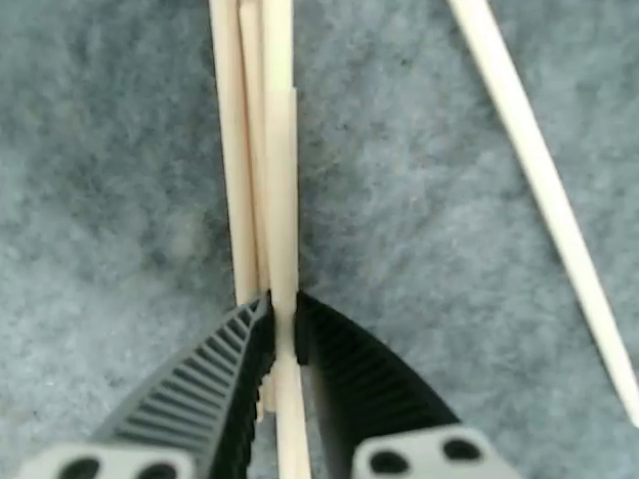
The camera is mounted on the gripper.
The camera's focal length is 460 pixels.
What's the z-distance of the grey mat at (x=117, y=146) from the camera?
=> 12.1 cm
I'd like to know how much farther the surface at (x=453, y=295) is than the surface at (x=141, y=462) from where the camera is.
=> 6.6 cm
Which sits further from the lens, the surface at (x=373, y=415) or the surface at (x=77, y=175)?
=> the surface at (x=77, y=175)
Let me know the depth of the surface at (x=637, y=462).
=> 16.6 cm
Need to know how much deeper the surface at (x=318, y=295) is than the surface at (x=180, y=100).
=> 2.0 cm
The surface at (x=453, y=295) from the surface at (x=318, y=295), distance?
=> 3.9 cm
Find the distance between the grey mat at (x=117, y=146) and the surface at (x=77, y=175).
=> 1.4 cm
